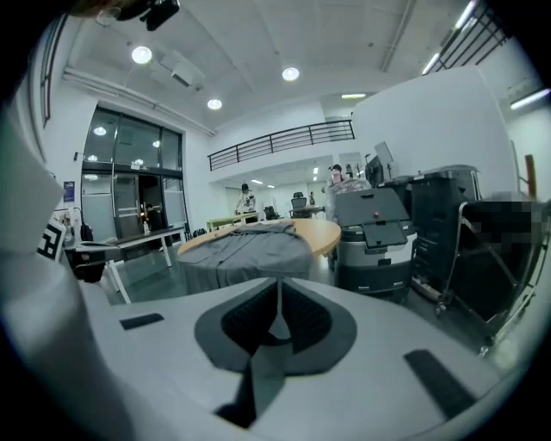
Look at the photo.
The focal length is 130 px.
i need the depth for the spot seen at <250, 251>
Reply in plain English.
0.48 metres or so.
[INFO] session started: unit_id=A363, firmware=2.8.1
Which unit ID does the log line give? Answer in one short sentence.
The unit ID in the log line is A363.
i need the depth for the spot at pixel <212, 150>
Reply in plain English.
I'd estimate 5.40 metres.
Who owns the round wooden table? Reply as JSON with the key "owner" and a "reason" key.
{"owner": null, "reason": "The photo can't show who owns the table."}
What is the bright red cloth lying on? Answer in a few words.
The cloth is grey, on a table.
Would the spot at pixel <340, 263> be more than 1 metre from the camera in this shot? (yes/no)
no
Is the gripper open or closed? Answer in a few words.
It looks closed.
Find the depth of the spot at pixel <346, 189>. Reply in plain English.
Approximately 1.32 metres.
